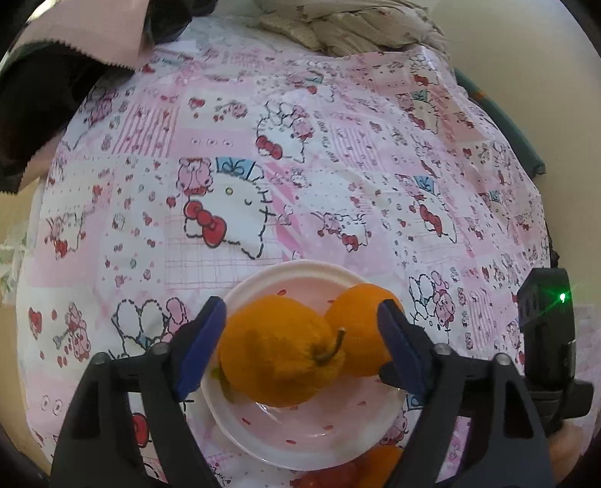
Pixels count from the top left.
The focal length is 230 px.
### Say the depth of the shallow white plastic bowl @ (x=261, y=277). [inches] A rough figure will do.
8 inches.

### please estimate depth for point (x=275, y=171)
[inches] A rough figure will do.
11 inches.

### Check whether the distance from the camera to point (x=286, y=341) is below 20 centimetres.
Yes.

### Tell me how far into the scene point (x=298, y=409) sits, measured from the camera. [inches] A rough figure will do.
7 inches.

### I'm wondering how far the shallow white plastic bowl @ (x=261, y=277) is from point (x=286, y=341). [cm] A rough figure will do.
9 centimetres.

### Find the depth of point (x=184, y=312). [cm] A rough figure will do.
18 centimetres.

